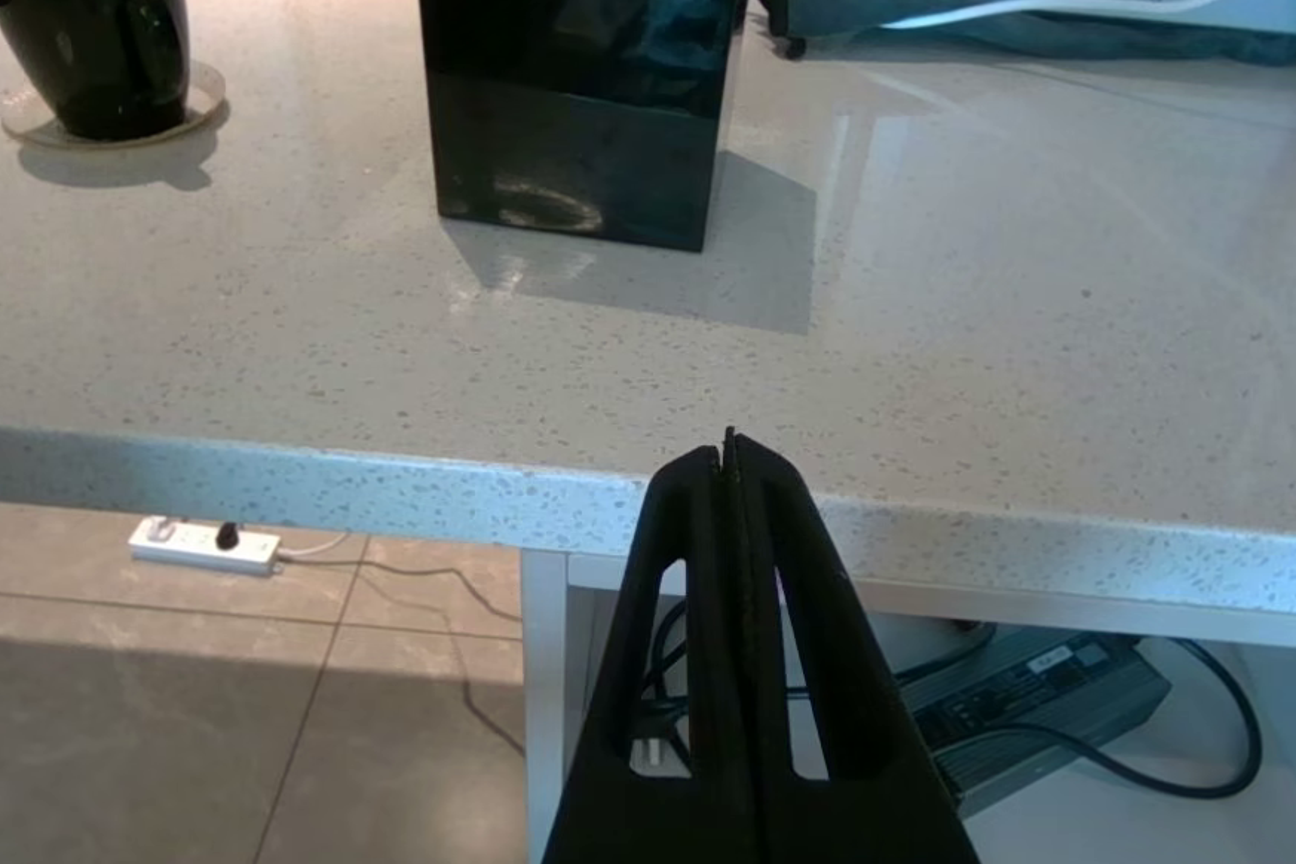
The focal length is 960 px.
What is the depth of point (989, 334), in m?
0.385
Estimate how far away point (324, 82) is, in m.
0.536
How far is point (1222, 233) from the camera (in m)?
0.459
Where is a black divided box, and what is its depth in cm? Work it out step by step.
Pixel: (572, 57)
Endpoints: (429, 112), (723, 112)
Span in pixels = 723 - 429 = 294 px
Real span ~ 12.4 cm
Distance = focal length * real span / span in pixels = 960 * 12.4 / 294 = 40.5 cm
